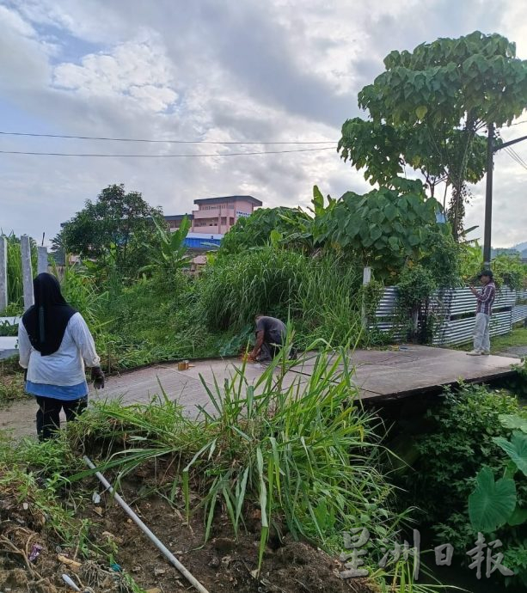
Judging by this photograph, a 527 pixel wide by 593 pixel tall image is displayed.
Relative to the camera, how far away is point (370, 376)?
19.0 feet

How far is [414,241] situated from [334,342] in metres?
2.71

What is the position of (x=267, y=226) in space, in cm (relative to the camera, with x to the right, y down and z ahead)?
(12, -200, 1274)

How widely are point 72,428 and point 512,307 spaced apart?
1360 centimetres

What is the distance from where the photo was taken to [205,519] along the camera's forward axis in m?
2.50

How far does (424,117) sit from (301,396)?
977 centimetres

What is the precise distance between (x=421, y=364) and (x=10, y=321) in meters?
6.73

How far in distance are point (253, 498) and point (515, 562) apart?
114 inches

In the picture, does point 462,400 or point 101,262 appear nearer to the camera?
point 462,400

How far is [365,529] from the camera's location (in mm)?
2674

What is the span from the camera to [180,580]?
2111mm

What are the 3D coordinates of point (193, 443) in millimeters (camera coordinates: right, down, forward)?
(-451, 948, 2893)

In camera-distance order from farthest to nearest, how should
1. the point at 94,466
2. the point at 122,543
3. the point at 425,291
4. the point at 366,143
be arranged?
1. the point at 366,143
2. the point at 425,291
3. the point at 94,466
4. the point at 122,543

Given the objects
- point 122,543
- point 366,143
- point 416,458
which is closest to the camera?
point 122,543

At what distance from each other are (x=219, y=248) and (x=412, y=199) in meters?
6.04

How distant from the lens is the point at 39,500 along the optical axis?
7.34ft

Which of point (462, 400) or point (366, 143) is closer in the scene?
point (462, 400)

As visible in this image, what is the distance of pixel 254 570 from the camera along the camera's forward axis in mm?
2236

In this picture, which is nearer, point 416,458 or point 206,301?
point 416,458

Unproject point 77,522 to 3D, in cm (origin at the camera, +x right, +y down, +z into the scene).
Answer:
(-97, 118, 234)

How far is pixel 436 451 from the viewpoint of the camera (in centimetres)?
509

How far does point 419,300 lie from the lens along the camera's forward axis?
29.5ft

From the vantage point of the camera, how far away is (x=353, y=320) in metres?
8.18
